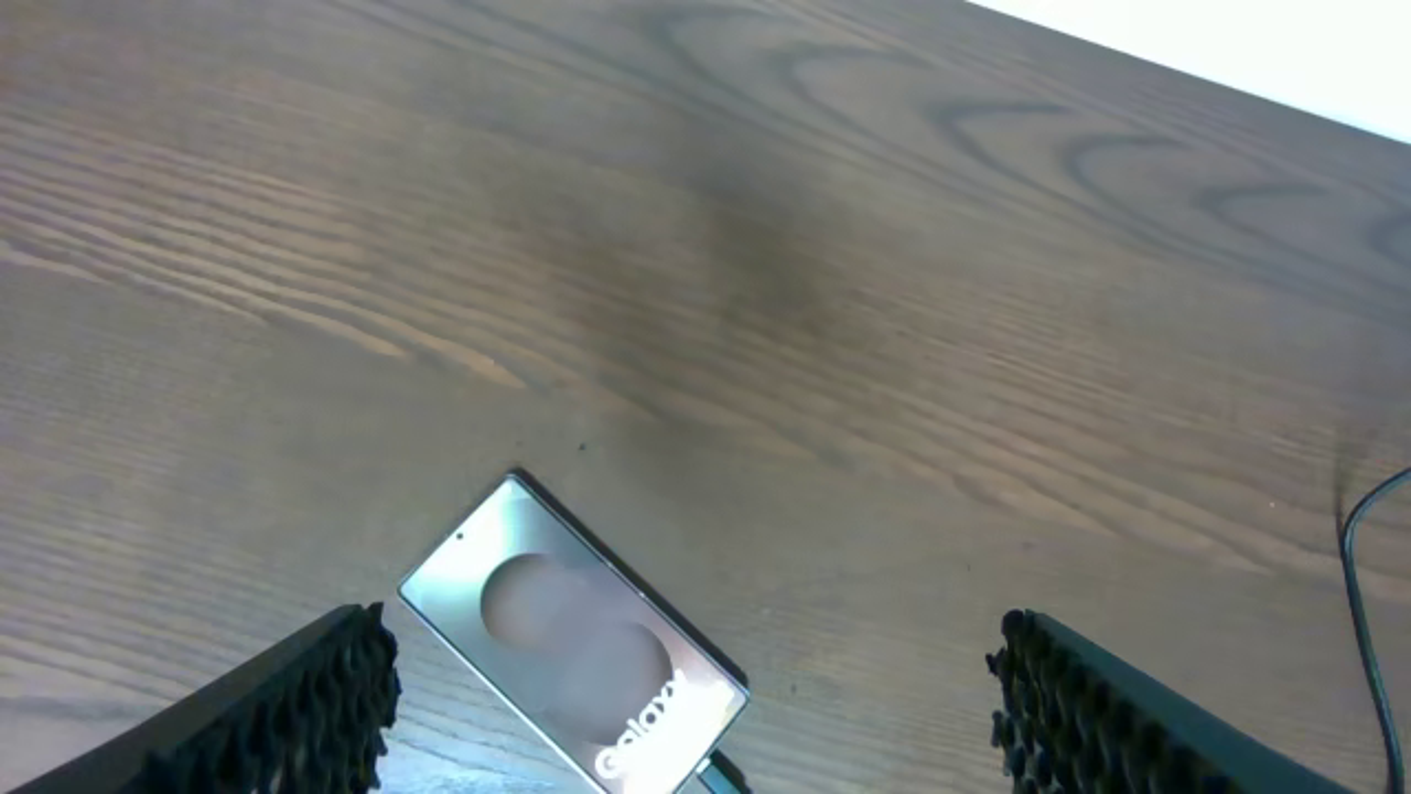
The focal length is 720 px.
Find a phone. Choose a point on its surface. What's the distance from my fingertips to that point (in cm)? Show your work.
Where the fingertips would meet: at (704, 651), depth ≈ 9.5 cm
Phone: at (569, 638), depth ≈ 34.6 cm
Ahead = object depth − fingertip depth = 34.6 − 9.5 = 25.1 cm
Right of the fingertips ≈ -6.8 cm
Down from the fingertips ≈ 8.3 cm
Total distance = √(ahead² + right² + down²) = √(25.1² + (-6.8)² + 8.3²) = 27.3 cm
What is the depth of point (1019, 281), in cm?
44.8
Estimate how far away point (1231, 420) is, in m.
0.447
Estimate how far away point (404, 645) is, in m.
0.336
